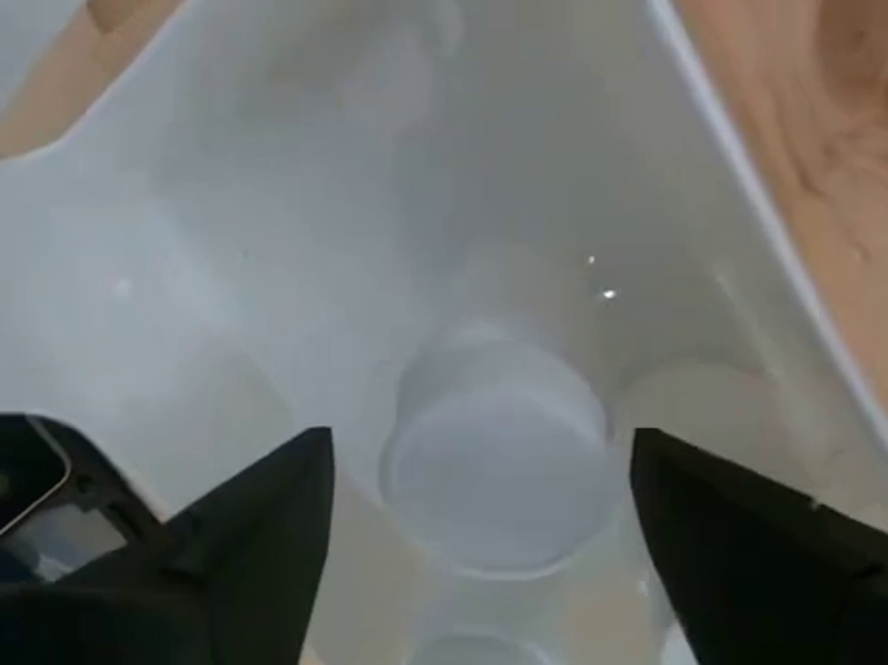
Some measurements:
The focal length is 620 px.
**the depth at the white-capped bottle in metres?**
I'd say 0.094 m.

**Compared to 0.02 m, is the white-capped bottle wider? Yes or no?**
yes

